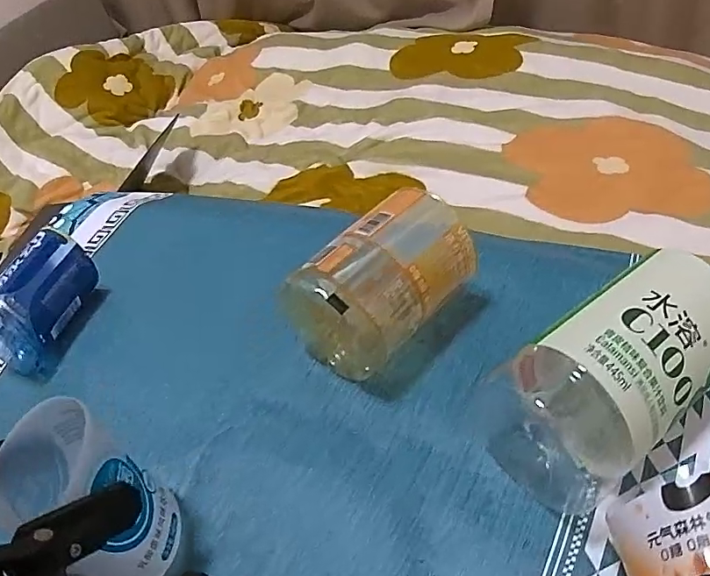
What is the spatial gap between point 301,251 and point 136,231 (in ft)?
0.535

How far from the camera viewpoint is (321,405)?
24.9cm

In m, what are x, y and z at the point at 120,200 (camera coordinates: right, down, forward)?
(-0.218, -0.091, 0.471)

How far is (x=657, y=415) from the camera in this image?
160 millimetres

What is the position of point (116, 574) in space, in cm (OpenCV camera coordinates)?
(-9.8, 10.2, 17.5)

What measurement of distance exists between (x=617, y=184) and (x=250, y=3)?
1267 mm

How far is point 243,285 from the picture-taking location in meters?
0.325

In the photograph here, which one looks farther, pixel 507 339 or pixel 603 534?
pixel 507 339

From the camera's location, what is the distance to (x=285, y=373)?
267 mm

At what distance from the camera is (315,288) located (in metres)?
0.223

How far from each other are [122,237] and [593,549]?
0.396m

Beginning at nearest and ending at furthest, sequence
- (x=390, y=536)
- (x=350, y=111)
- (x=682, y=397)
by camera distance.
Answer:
(x=682, y=397) < (x=390, y=536) < (x=350, y=111)

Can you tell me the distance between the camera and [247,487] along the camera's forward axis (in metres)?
0.226

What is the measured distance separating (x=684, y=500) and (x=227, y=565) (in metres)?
0.177

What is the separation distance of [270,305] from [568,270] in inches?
6.50

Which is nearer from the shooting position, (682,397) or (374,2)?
(682,397)

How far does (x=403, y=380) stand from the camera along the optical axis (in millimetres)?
248

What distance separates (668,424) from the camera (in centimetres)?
16.4

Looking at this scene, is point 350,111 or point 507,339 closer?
point 507,339

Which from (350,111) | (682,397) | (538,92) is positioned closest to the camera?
(682,397)

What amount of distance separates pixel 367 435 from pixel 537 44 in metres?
0.926

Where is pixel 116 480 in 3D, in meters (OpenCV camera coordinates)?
(-0.090, 0.064, 0.176)

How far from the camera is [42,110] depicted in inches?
41.57
